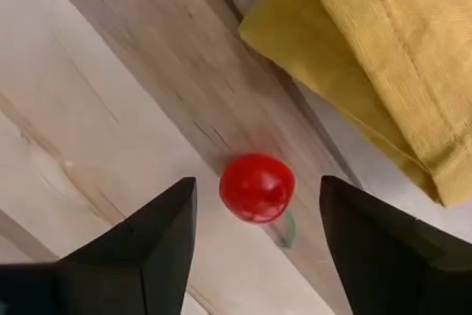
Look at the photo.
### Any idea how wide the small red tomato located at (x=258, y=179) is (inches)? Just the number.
1.0

